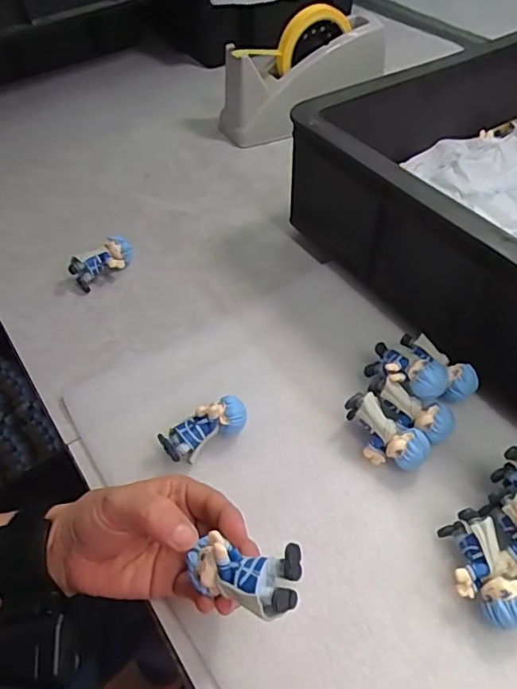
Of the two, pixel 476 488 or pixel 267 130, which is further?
pixel 267 130

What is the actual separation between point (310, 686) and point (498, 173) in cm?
48.9

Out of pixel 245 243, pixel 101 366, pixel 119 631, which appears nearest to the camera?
pixel 101 366

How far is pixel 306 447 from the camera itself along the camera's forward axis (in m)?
0.384

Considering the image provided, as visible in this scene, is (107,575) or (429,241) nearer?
(107,575)

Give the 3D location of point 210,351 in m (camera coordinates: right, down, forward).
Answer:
(-0.040, 0.006, 0.446)

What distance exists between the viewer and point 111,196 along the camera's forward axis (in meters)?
0.596

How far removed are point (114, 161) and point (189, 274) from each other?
247 millimetres

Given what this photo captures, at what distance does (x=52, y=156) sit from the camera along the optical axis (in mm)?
670

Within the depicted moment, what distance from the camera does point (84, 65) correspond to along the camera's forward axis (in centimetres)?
82.3

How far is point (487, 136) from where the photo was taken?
1.956ft

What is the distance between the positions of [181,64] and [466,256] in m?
0.649

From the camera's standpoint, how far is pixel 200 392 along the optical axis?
41.7 centimetres

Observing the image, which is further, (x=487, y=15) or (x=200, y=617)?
(x=487, y=15)

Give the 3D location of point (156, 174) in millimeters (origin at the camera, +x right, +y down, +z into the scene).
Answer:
(-119, -197, 620)

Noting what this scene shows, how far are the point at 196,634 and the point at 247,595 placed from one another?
0.287 ft

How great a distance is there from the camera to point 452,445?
1.239 ft

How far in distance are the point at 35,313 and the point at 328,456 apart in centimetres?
29.5

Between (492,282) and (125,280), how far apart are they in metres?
0.325

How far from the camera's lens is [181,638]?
0.309 metres

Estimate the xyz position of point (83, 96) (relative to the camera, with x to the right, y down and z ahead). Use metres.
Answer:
(-0.265, -0.375, 0.807)

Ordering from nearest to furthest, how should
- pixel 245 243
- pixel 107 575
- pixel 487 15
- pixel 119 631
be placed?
pixel 107 575 < pixel 245 243 < pixel 119 631 < pixel 487 15

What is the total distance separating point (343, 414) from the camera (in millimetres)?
398
